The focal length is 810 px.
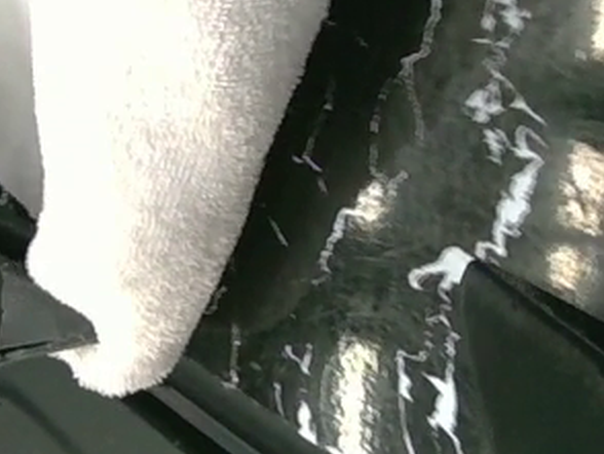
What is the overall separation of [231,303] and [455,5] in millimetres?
129

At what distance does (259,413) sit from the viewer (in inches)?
10.98

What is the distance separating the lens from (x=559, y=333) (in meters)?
0.11

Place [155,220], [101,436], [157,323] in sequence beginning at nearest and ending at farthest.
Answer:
[155,220] → [157,323] → [101,436]

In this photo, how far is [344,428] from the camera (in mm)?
243

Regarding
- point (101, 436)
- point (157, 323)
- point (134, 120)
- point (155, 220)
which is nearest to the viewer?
point (134, 120)

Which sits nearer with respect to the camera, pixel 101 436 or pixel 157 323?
pixel 157 323

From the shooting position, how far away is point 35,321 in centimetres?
23.8

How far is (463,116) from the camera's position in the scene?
183 millimetres

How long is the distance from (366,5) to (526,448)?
112mm

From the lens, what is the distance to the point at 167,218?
202mm

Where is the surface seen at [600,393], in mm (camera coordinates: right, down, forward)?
(35, 19, 98)

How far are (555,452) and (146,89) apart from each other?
0.356 ft

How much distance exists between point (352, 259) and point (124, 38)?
0.294 ft

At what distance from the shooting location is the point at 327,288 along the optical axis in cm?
23.0

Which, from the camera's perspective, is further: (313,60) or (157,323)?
(157,323)

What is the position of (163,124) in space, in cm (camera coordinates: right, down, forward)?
(-3.2, -2.3, 17.9)

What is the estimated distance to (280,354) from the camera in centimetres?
25.4

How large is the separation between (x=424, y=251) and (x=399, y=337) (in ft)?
0.09

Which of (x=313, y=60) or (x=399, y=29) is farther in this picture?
(x=313, y=60)

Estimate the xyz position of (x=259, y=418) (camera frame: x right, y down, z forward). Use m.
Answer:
(-0.015, 0.065, 0.279)

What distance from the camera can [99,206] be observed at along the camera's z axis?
0.648 feet

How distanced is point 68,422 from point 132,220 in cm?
21.1
